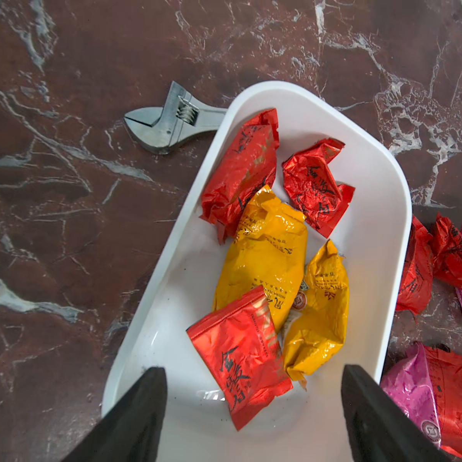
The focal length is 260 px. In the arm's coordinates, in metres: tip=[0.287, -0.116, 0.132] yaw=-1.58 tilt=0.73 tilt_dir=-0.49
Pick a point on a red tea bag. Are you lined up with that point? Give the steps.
Red tea bag: pixel (235, 337)
Where the gripper would land if it went straight down: (209, 336)
Offset right in the picture ≈ 0.019 m
Offset up in the picture ≈ -0.003 m
Picture right, in the arm's axes = (cos(yaw), sin(yaw)) = (cos(-1.58), sin(-1.58)) = (-0.009, -1.000)
Picture up, in the arm's axes = (-sin(yaw), cos(yaw)) = (1.000, -0.009)
Move = offset right × picture right + offset up × picture up = 0.019 × (-0.009, -1.000) + (-0.003) × (1.000, -0.009) = (-0.003, -0.019) m
New position = tip + move = (0.287, -0.116) + (-0.003, -0.019) = (0.284, -0.135) m
Distance to move = √((-0.003)² + (-0.019)²) = 0.019 m
Lined up (within 0.02 m)? 0.019 < 0.02, so yes
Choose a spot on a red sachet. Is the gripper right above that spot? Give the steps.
Red sachet: pixel (247, 167)
Where the gripper would land if it went straight down: (209, 336)
Offset right in the picture ≈ 0.021 m
Offset up in the picture ≈ 0.102 m
Picture right, in the arm's axes = (cos(yaw), sin(yaw)) = (cos(-1.58), sin(-1.58)) = (-0.009, -1.000)
Picture up, in the arm's axes = (-sin(yaw), cos(yaw)) = (1.000, -0.009)
Move = offset right × picture right + offset up × picture up = 0.021 × (-0.009, -1.000) + 0.102 × (1.000, -0.009) = (0.102, -0.022) m
New position = tip + move = (0.287, -0.116) + (0.102, -0.022) = (0.389, -0.138) m
Distance to move = √(0.102² + (-0.022)²) = 0.104 m
Lined up (within 0.02 m)? 0.104 ≥ 0.02, so no
